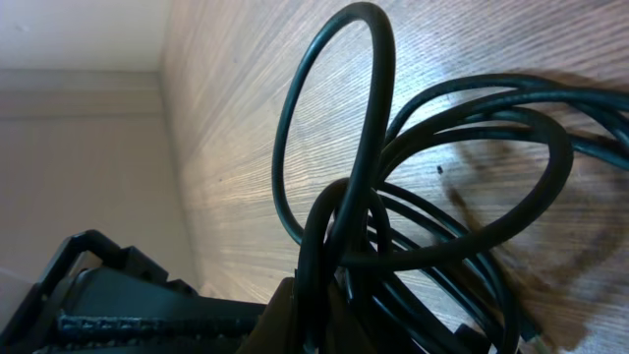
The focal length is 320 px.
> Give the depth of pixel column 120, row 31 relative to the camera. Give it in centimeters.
Roughly 64cm.
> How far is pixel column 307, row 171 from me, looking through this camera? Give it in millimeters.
Roughly 287mm.
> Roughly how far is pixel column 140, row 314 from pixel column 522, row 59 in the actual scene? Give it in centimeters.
Roughly 17cm.
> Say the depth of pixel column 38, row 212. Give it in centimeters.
Roughly 69cm.
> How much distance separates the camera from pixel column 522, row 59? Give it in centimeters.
Roughly 13cm.
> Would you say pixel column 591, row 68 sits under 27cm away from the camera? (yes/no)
Yes.
